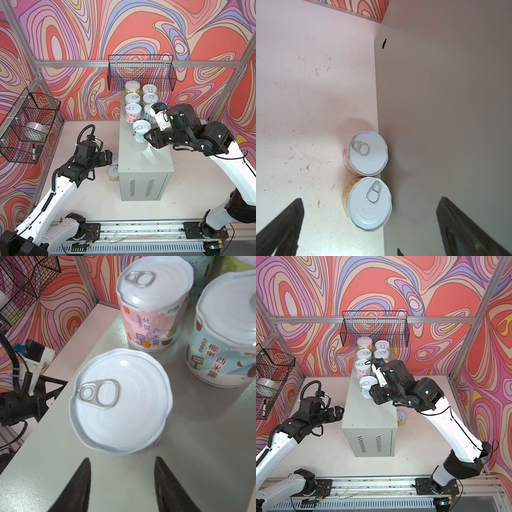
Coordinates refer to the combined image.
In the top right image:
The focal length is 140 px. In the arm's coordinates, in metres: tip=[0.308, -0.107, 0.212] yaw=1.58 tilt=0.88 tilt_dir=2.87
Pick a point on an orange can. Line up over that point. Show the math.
Orange can: pixel (368, 152)
Where the gripper would land: (335, 193)
Gap right in the picture ≈ 0.045 m
Gap up in the picture ≈ 0.064 m
Picture right, in the arm's axes = (cos(yaw), sin(yaw)) = (cos(1.58), sin(1.58)) = (-0.009, 1.000)
Picture up, in the arm's axes = (-sin(yaw), cos(yaw)) = (-1.000, -0.009)
Move = gap right × picture right + gap up × picture up = 0.045 × (-0.009, 1.000) + 0.064 × (-1.000, -0.009) = (-0.064, 0.044) m
Goal = tip + move = (0.308, -0.107) + (-0.064, 0.044) = (0.244, -0.063) m
Length of the move = √((-0.064)² + 0.044²) = 0.078 m
Lined up before moving (within 0.02 m)? 0.078 ≥ 0.02, so no
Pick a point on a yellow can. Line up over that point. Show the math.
Yellow can: pixel (369, 204)
Where the gripper would land: (335, 193)
Gap right in the picture ≈ 0.049 m
Gap up in the picture ≈ -0.012 m
Picture right, in the arm's axes = (cos(yaw), sin(yaw)) = (cos(1.58), sin(1.58)) = (-0.009, 1.000)
Picture up, in the arm's axes = (-sin(yaw), cos(yaw)) = (-1.000, -0.009)
Move = gap right × picture right + gap up × picture up = 0.049 × (-0.009, 1.000) + (-0.012) × (-1.000, -0.009) = (0.012, 0.049) m
Goal = tip + move = (0.308, -0.107) + (0.012, 0.049) = (0.320, -0.058) m
Length of the move = √(0.012² + 0.049²) = 0.050 m
Lined up before moving (within 0.02 m)? 0.050 ≥ 0.02, so no
